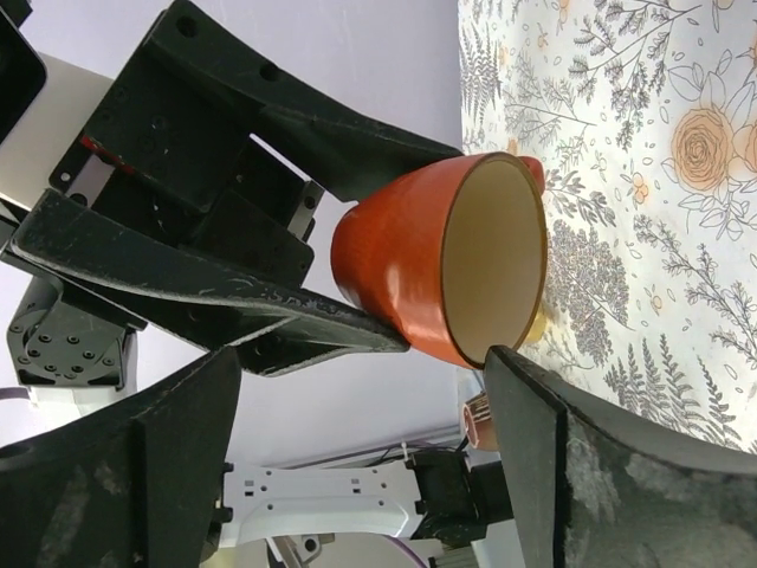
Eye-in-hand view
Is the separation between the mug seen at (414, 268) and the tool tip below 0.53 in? no
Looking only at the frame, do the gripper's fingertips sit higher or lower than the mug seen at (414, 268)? lower
